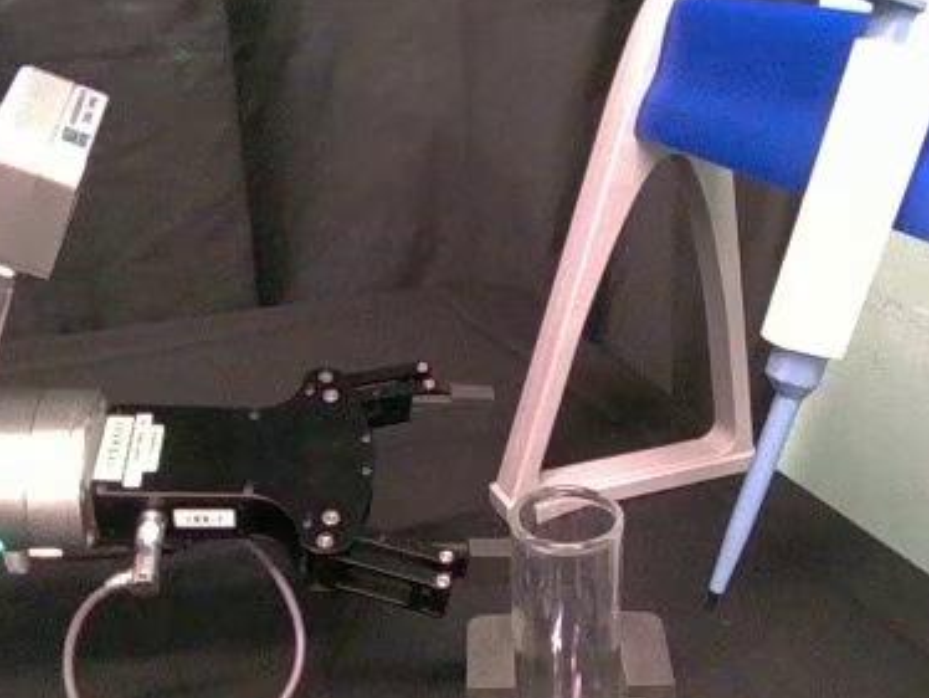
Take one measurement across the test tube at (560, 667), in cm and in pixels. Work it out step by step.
True size ≈ 1.6 cm
Opposite edges: (514, 669), (621, 665)
Size in pixels = √((621 - 514)² + (669 - 665)²) = 107 px
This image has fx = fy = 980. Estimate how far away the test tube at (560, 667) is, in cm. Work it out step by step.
Distance from the camera = focal length × true size / size in pixels = 980 × 1.6 / 107 = 14.7 cm
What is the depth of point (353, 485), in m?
0.351
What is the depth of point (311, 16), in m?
0.725
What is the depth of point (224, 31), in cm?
69.2
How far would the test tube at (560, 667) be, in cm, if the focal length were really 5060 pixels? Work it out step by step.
Distance from the camera = focal length × true size / size in pixels = 5060 × 1.6 / 107 = 75.7 cm
